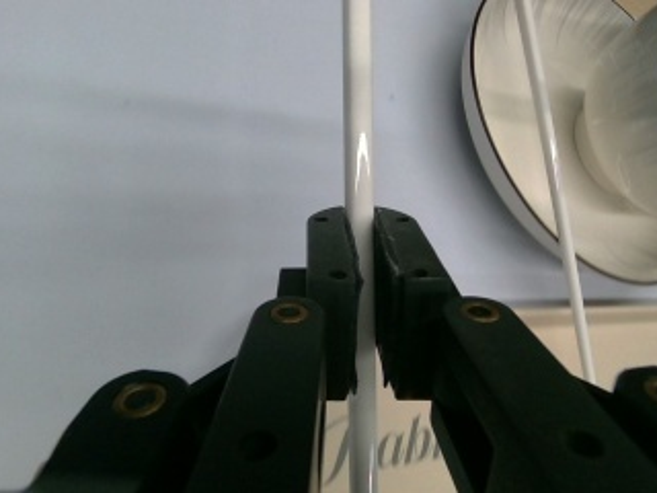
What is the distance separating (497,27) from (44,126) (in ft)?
0.746

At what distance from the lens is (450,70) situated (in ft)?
0.801

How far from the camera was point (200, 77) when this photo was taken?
17.7cm

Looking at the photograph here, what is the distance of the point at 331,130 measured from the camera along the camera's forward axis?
0.654 ft

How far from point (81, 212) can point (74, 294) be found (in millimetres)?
27

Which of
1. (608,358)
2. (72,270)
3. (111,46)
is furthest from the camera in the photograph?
(608,358)

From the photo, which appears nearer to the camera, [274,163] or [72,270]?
[72,270]

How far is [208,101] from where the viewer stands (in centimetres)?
17.6

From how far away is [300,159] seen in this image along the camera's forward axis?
0.617ft

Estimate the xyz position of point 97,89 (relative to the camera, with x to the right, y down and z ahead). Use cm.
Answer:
(-8.3, -5.6, 15.8)

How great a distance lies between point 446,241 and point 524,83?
4.67 inches

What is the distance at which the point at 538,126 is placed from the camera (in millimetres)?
235

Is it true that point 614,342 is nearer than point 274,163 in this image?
No

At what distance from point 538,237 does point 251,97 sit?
0.145 meters

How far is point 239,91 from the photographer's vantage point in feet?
0.601

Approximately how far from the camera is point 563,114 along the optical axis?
262 millimetres

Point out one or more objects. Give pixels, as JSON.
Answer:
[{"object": "chopstick", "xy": [358, 124]}, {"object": "plate", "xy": [510, 163]}]

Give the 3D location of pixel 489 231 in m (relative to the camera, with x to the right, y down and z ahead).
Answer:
(0.081, -0.008, 0.224)
